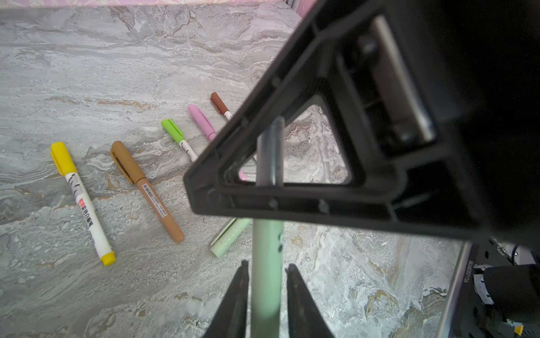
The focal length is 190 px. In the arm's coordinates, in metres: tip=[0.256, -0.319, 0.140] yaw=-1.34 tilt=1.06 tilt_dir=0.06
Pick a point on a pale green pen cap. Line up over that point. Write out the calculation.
Pale green pen cap: pixel (229, 235)
Spot straight below the gripper: (266, 275)
Gap right in the image ~ -0.006 m
Gap up in the image ~ 0.047 m
Image right, in the arm's axes = (cos(yaw), sin(yaw)) = (cos(-1.34), sin(-1.34)) = (0.229, -0.973)
Image up, in the arm's axes = (-sin(yaw), cos(yaw)) = (0.973, 0.229)
Move = gap right * image right + gap up * image up = -0.006 * (0.229, -0.973) + 0.047 * (0.973, 0.229) = (0.044, 0.017) m
Target = tip + move = (0.256, -0.319) + (0.044, 0.017) = (0.300, -0.302) m
Distance to move = sqrt(0.044**2 + 0.017**2) = 0.047 m
Already lined up (within 0.02 m)? 0.047 >= 0.02, so no
